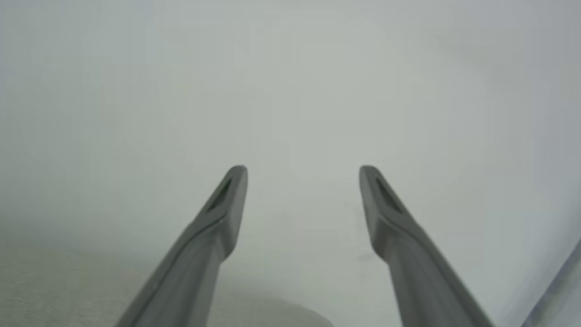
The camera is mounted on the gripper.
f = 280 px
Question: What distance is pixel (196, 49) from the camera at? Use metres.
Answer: From the viewpoint of this photo, pixel (196, 49) is 0.458 m away.

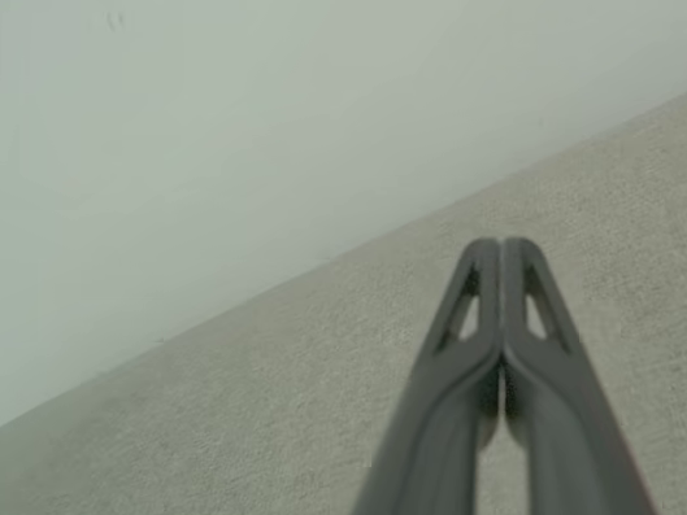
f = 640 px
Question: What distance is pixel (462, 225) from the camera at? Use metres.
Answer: From the viewpoint of this photo, pixel (462, 225) is 0.449 m away.

